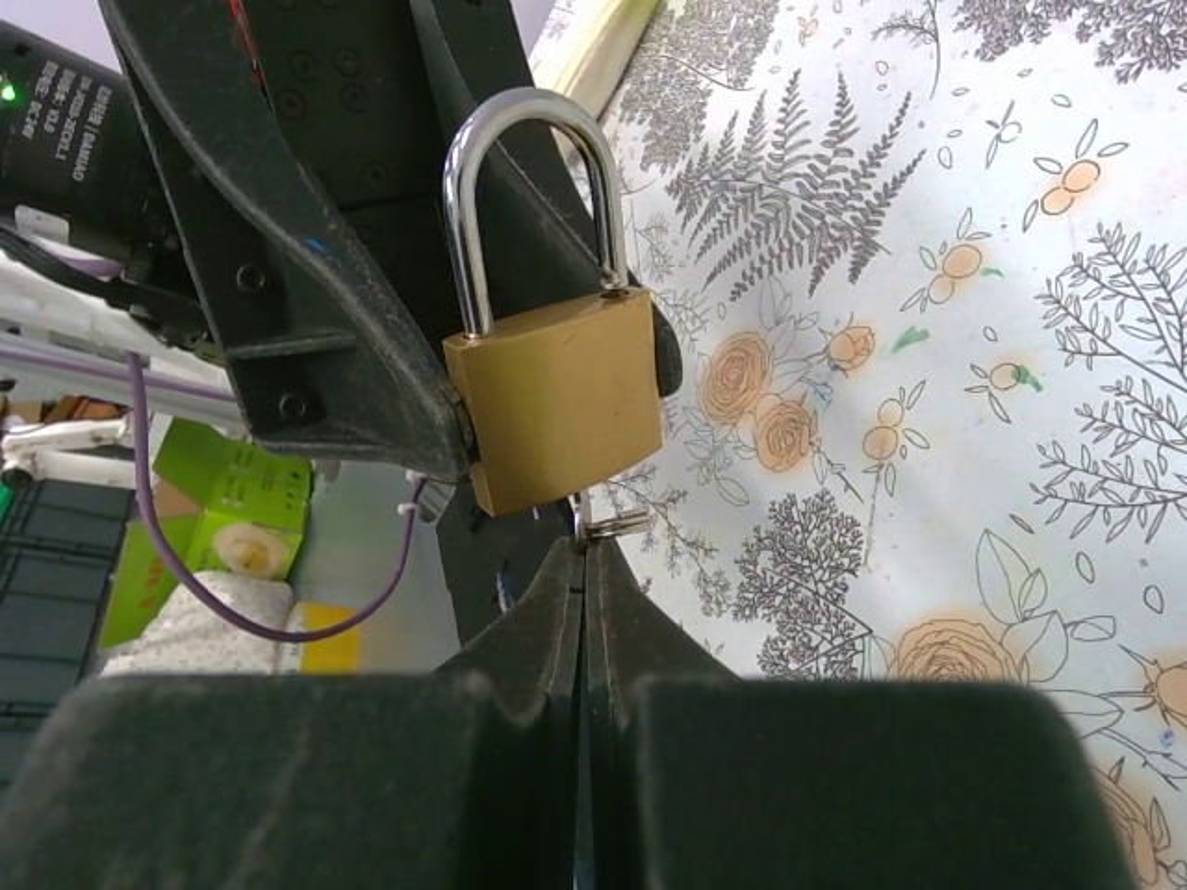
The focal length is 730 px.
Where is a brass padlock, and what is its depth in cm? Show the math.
Pixel: (559, 388)
Endpoints: (496, 95), (584, 488)
Size in pixels = √((584 − 496)² + (488 − 95)²) = 403 px
True size ≈ 6.4 cm
Depth = focal length × true size ÷ size in pixels = 730 × 6.4 ÷ 403 = 11.6 cm
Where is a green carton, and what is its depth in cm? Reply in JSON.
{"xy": [232, 501], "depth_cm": 83.6}
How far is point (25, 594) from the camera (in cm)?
219.6
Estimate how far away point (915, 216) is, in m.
0.243
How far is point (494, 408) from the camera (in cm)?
11.7
